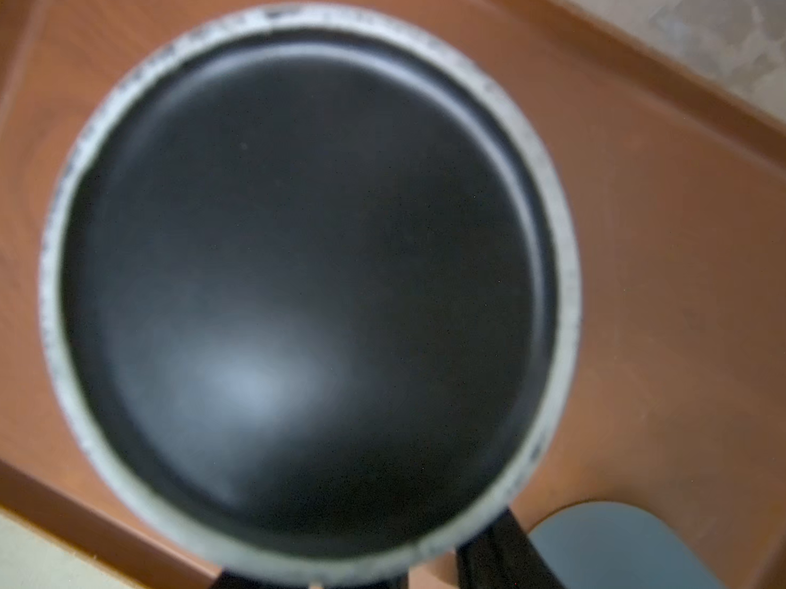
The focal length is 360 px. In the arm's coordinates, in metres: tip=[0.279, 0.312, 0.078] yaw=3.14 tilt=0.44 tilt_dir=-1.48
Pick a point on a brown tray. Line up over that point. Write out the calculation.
Brown tray: at (731, 424)
Where the gripper would land: (388, 393)
Offset right in the image ≈ 0.141 m
Offset up in the image ≈ -0.011 m
Image right, in the arm's axes = (cos(yaw), sin(yaw)) = (cos(3.14), sin(3.14)) = (-1.000, 0.002)
Image up, in the arm's axes = (-sin(yaw), cos(yaw)) = (-0.002, -1.000)
Move = offset right · image right + offset up · image up = 0.141 · (-1.000, 0.002) + (-0.011) · (-0.002, -1.000) = (-0.141, 0.011) m
Target = tip + move = (0.279, 0.312) + (-0.141, 0.011) = (0.138, 0.323) m
Distance to move = √((-0.141)² + 0.011²) = 0.141 m
Already lined up (within 0.02 m)? 0.141 ≥ 0.02, so no
